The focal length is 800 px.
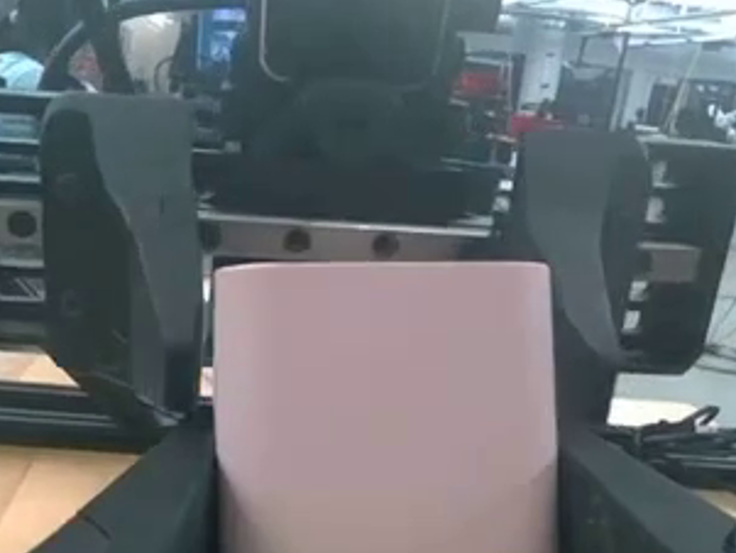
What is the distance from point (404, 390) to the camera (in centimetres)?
9.1

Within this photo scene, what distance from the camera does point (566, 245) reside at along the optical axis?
15.0cm

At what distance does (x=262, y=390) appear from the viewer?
8.9cm

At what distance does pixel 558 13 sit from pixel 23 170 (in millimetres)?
4809

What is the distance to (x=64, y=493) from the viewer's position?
0.50m

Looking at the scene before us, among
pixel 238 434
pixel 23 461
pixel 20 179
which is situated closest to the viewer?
pixel 238 434

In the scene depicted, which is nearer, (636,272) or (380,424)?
(380,424)

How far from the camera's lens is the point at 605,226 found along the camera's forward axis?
0.570 feet

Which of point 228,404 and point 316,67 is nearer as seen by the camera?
point 228,404

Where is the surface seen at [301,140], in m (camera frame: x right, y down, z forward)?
(-0.016, -0.032, 0.192)

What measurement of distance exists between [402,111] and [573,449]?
0.393 feet

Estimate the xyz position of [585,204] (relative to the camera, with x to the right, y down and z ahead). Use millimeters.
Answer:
(44, -15, 166)

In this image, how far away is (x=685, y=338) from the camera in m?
0.20

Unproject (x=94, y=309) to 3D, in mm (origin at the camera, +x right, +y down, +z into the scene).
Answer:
(-57, 7, 163)

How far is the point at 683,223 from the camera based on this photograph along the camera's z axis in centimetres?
19.5

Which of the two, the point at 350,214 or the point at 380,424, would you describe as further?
the point at 350,214

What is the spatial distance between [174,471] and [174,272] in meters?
0.05

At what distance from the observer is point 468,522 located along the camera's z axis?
90mm

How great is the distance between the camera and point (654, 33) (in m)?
4.60

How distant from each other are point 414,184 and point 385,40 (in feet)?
0.12

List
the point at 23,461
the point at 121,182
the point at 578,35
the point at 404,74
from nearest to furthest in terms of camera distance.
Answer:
the point at 121,182 → the point at 404,74 → the point at 23,461 → the point at 578,35

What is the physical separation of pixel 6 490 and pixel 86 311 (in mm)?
392

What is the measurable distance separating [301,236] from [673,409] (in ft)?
2.21
